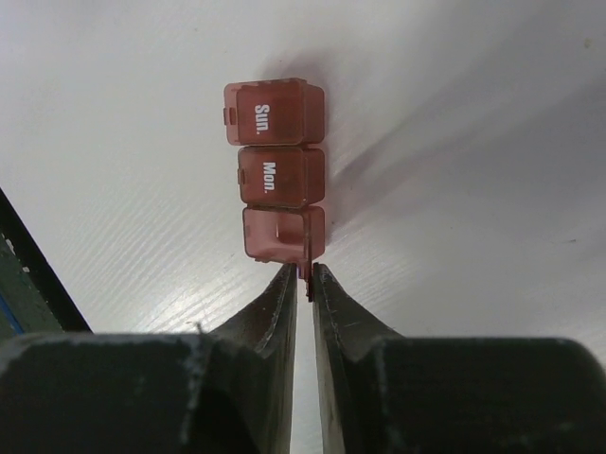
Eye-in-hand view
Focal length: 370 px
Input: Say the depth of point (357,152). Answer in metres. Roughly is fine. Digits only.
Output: 0.18
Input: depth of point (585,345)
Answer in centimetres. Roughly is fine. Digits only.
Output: 16
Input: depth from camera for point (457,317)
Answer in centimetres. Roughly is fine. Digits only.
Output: 18
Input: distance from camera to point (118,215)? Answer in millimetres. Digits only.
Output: 256
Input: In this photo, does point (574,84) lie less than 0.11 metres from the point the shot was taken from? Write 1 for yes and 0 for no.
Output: 0
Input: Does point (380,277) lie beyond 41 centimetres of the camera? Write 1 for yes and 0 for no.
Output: 0
